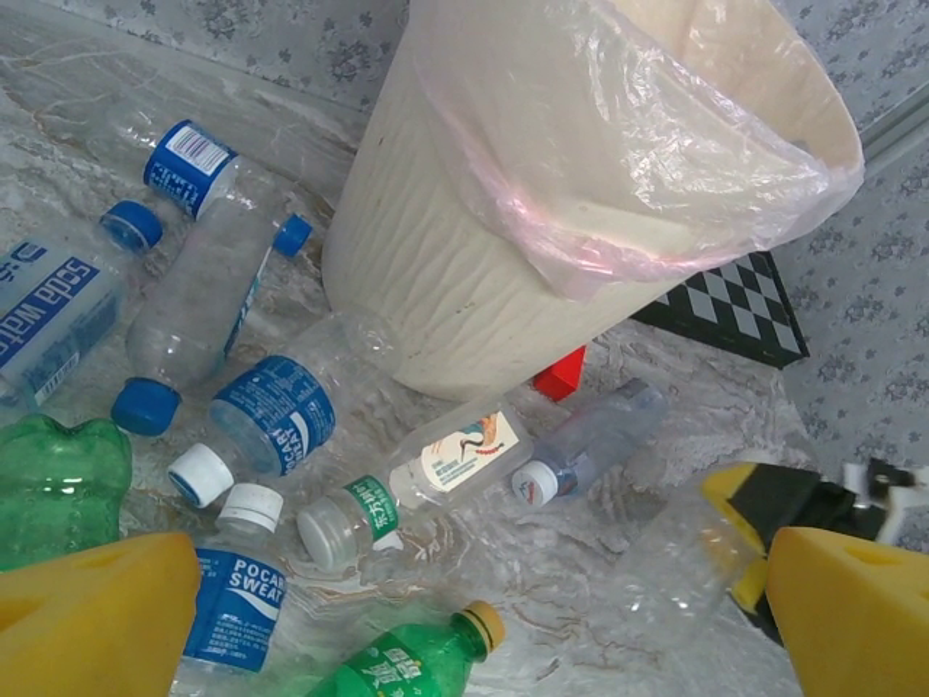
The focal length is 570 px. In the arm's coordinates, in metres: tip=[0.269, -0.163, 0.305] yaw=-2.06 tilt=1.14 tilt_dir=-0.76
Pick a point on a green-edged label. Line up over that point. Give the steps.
Green-edged label: pixel (369, 492)
Spot straight below the gripper: (219, 679)
Error right in the picture ≈ 0.063 m
Error up in the picture ≈ 0.103 m
Picture right, in the arm's axes = (cos(yaw), sin(yaw)) = (cos(-2.06), sin(-2.06)) = (-0.470, -0.883)
Picture up, in the arm's axes = (-sin(yaw), cos(yaw)) = (0.883, -0.470)
Move = error right × picture right + error up × picture up = 0.063 × (-0.470, -0.883) + 0.103 × (0.883, -0.470) = (0.061, -0.104) m
Target = tip + move = (0.269, -0.163) + (0.061, -0.104) = (0.330, -0.267) m
Distance to move = √(0.061² + (-0.104)²) = 0.121 m
Lined up before moving (within 0.02 m)? 0.121 ≥ 0.02, so no
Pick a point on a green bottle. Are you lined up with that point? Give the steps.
Green bottle: pixel (66, 478)
Spot straight below the gripper: (219, 679)
Error right in the picture ≈ -0.089 m
Error up in the picture ≈ 0.076 m
Picture right, in the arm's axes = (cos(yaw), sin(yaw)) = (cos(-2.06), sin(-2.06)) = (-0.470, -0.883)
Picture up, in the arm's axes = (-sin(yaw), cos(yaw)) = (0.883, -0.470)
Move = error right × picture right + error up × picture up = -0.089 × (-0.470, -0.883) + 0.076 × (0.883, -0.470) = (0.109, 0.043) m
Target = tip + move = (0.269, -0.163) + (0.109, 0.043) = (0.378, -0.120) m
Distance to move = √(0.109² + 0.043²) = 0.117 m
Lined up (within 0.02 m)? 0.117 ≥ 0.02, so no
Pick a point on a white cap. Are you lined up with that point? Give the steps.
White cap: pixel (533, 482)
Spot straight below the gripper: (219, 679)
Error right in the picture ≈ 0.189 m
Error up in the picture ≈ 0.138 m
Picture right, in the arm's axes = (cos(yaw), sin(yaw)) = (cos(-2.06), sin(-2.06)) = (-0.470, -0.883)
Picture up, in the arm's axes = (-sin(yaw), cos(yaw)) = (0.883, -0.470)
Move = error right × picture right + error up × picture up = 0.189 × (-0.470, -0.883) + 0.138 × (0.883, -0.470) = (0.033, -0.232) m
Target = tip + move = (0.269, -0.163) + (0.033, -0.232) = (0.302, -0.395) m
Distance to move = √(0.033² + (-0.232)²) = 0.234 m
Lined up (within 0.02 m)? 0.234 ≥ 0.02, so no
